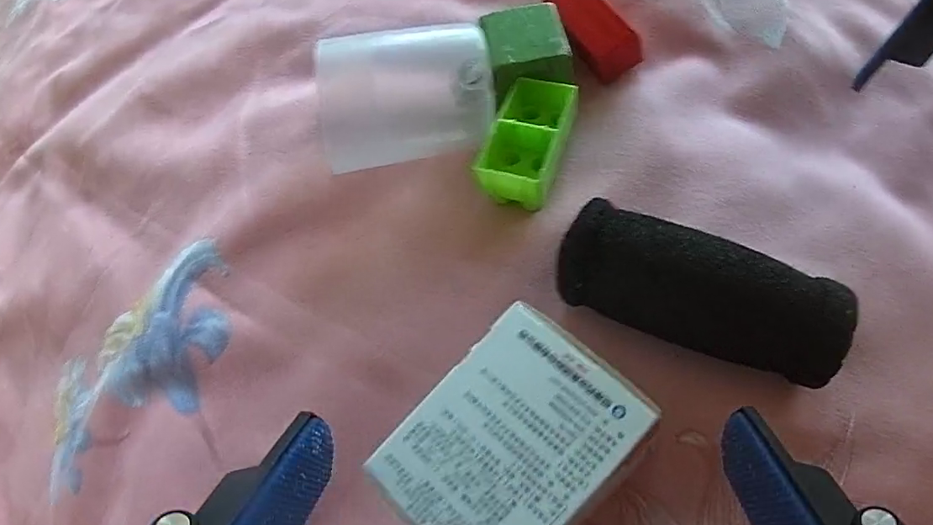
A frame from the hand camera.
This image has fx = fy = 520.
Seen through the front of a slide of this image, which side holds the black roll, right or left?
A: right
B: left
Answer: A
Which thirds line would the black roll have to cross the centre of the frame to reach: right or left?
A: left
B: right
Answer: A
